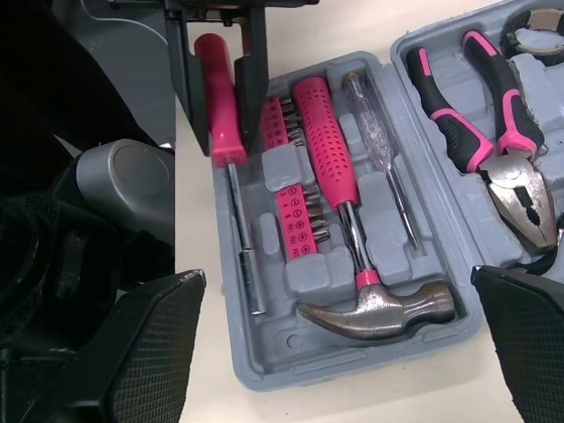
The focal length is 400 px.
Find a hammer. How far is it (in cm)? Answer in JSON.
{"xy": [383, 314], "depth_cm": 18.9}
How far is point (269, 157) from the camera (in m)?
0.242
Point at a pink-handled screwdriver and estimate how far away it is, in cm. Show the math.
Position in the image: (210, 47)
Edge pixels: (208, 35), (256, 315)
Size in the image = √((256 - 208)² + (315 - 35)²) = 284 px
Physical size ≈ 16.1 cm
Depth = focal length · physical size / size in the image = 400 · 16.1 / 284 = 22.7 cm
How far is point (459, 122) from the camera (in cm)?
22.0
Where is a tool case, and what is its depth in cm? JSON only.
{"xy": [280, 349], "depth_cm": 19.8}
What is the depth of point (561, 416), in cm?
6.7
